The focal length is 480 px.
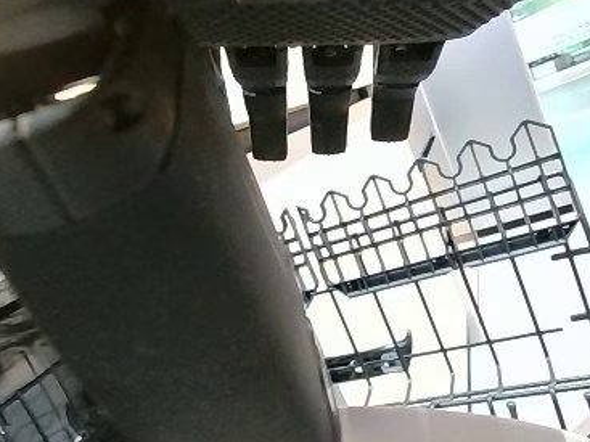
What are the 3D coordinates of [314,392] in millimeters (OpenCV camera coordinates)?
(4, 32, 90)

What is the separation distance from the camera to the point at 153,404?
73 millimetres

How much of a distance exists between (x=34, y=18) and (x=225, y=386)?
0.180 feet

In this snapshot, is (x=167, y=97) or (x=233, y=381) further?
(x=233, y=381)

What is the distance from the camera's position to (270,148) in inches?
6.64

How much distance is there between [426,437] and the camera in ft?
0.500

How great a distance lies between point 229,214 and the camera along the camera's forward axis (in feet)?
0.209

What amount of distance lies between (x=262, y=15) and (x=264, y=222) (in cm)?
2.9

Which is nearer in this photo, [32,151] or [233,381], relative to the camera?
[32,151]

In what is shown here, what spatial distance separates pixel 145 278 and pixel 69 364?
0.059 feet

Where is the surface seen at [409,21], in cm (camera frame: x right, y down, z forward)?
(1.6, -2.7, 6.8)

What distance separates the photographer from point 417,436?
15.2 centimetres

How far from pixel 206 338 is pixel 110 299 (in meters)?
0.015

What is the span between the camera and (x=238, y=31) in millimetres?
64

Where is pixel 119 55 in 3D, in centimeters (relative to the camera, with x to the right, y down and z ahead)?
(-1.8, -1.7, 5.0)

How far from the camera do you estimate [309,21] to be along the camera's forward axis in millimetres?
65

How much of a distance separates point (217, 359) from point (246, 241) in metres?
0.018

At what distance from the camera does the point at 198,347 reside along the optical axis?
0.069 m

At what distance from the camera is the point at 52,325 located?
6.2 centimetres
